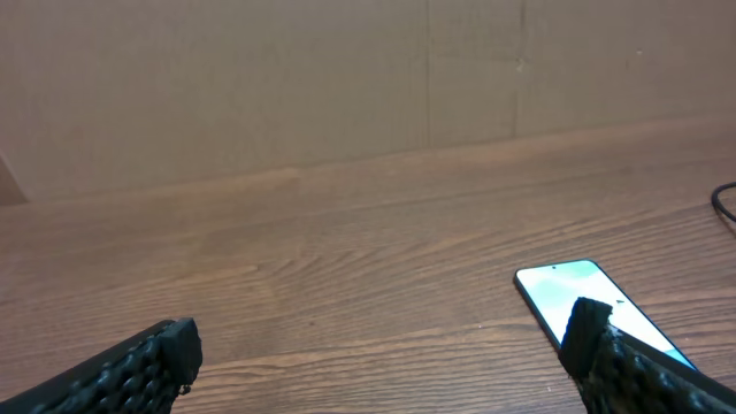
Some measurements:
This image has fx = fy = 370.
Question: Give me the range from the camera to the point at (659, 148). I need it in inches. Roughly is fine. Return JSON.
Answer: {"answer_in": 21}

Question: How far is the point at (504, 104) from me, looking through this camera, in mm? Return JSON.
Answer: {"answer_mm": 600}

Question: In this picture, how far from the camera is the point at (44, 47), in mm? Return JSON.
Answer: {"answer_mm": 503}

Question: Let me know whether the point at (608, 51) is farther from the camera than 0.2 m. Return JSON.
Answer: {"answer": true}

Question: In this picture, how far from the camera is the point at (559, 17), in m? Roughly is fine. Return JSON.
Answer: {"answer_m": 0.55}

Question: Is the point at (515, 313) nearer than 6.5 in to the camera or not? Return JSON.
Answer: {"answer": false}

